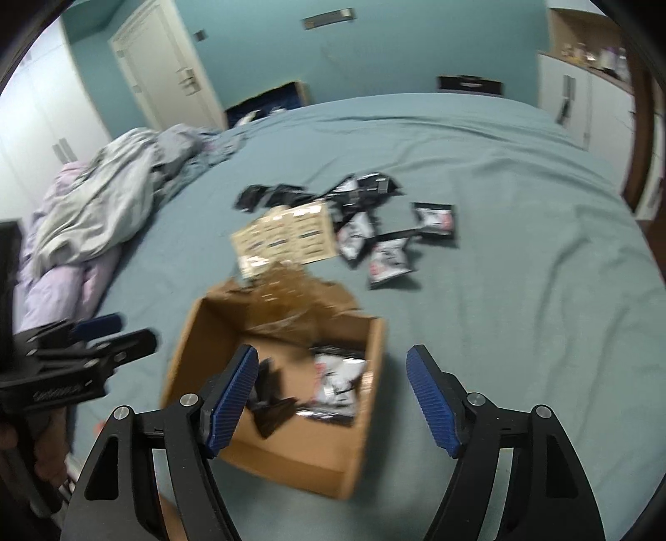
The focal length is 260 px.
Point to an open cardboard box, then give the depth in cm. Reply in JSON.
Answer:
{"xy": [324, 445], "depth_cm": 20.2}

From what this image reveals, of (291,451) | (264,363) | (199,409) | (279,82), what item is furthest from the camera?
(279,82)

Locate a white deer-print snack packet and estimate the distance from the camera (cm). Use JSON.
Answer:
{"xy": [338, 375], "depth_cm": 21.2}

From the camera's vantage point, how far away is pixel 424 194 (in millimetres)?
351

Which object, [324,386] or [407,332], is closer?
[324,386]

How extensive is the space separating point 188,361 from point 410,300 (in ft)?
0.766

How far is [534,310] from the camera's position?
0.210 meters

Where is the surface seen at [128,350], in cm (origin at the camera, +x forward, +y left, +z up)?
(12.3, 13.2, -4.4)

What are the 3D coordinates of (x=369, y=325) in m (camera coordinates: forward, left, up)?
(0.195, -0.029, -0.034)

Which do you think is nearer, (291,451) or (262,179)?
(291,451)

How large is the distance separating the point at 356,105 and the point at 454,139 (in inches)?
16.67

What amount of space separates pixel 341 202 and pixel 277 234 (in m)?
0.097

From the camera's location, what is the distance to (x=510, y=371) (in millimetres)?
189

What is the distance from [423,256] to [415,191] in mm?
131

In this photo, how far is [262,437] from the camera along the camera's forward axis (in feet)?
0.709

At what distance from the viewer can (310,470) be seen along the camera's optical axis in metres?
0.174

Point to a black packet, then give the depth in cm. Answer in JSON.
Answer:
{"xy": [271, 410], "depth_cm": 22.7}

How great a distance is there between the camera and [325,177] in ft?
1.450

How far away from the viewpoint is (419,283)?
0.272 meters

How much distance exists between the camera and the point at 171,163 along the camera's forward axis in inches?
23.40
